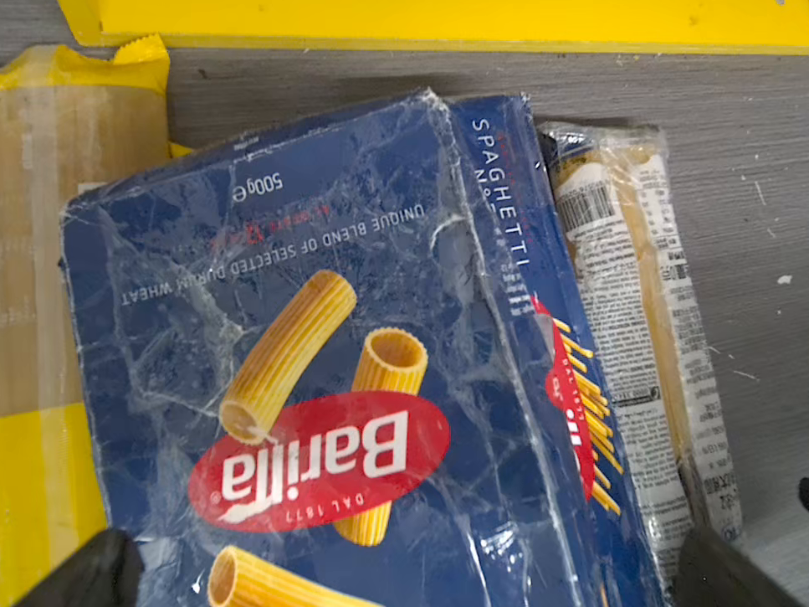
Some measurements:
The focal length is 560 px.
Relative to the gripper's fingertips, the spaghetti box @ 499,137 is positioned 0.05 meters to the right, 0.01 meters up and 0.20 meters forward.
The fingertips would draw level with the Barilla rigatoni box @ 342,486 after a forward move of 0.07 meters.
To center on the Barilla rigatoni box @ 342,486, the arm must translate left.
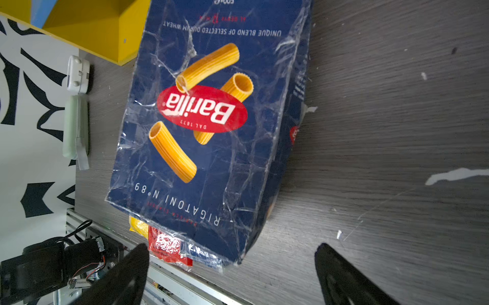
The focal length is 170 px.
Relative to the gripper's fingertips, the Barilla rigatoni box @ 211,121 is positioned 0.02 meters to the left, 0.05 meters up and 0.07 meters forward.
